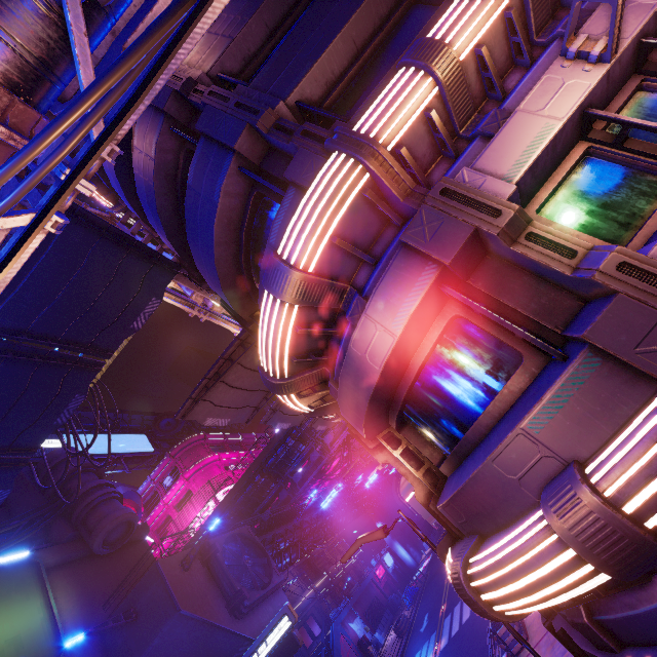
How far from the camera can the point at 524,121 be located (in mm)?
4375

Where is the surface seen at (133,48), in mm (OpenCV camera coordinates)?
(-1114, -1603, 1882)

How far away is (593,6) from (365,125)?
3.80 m

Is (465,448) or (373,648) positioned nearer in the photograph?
(465,448)

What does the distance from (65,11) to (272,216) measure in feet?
12.9

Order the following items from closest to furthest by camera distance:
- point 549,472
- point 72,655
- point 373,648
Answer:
point 549,472
point 72,655
point 373,648

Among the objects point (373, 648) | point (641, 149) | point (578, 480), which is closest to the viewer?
point (578, 480)

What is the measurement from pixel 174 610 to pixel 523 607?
19.3 meters

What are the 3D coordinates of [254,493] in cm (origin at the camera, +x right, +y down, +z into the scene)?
(-740, 1638, 3266)

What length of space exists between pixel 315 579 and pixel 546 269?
55160mm

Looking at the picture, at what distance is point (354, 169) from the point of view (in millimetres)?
4625

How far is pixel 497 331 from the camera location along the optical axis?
4.18 metres

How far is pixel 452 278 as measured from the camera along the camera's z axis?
430 cm

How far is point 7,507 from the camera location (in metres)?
22.3

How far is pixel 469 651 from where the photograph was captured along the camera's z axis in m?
16.2

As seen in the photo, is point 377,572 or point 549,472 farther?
point 377,572

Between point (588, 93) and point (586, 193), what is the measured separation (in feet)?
3.92

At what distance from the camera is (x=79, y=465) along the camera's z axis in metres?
10.6

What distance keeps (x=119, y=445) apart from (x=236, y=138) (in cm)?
5741

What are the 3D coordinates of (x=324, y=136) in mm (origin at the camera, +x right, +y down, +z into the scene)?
(-56, -3012, 5141)

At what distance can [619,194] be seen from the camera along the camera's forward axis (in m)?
4.33

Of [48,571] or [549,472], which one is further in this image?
[48,571]

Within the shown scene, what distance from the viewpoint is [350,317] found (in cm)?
528
